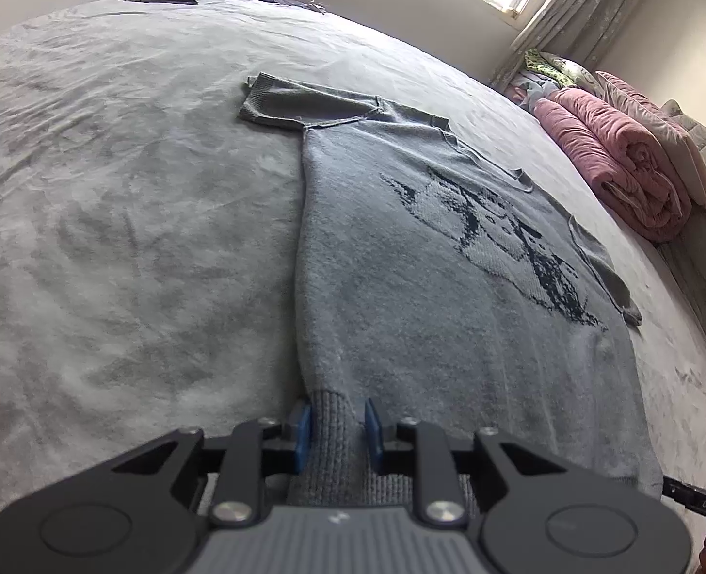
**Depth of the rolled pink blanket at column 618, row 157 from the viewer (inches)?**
35 in.

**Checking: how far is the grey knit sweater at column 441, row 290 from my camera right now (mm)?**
252 mm.

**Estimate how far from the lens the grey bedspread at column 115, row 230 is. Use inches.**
7 in.

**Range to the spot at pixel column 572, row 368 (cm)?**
27 cm.

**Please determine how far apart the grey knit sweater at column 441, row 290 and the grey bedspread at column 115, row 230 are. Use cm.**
22 cm.

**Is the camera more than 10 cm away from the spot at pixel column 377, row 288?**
Yes.

